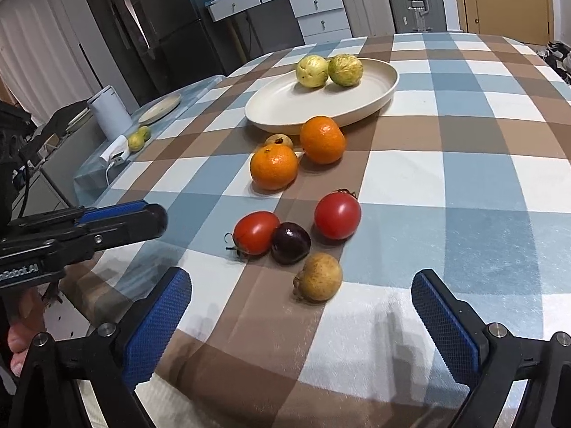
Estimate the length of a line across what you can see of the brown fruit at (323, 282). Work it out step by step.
Real size ≈ 2.3 cm
Endpoints: (302, 269), (337, 291)
Size in the image = √((337 - 302)² + (291 - 269)²) = 41 px
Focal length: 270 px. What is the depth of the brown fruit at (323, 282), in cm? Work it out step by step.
Distance from the camera = focal length · real size / size in the image = 270 · 2.3 / 41 = 15.1 cm
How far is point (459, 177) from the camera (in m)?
0.19
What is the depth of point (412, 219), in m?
0.18
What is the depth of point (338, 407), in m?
0.11
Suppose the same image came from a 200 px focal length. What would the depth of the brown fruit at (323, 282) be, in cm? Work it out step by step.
Distance from the camera = focal length · real size / size in the image = 200 · 2.3 / 41 = 11.2 cm
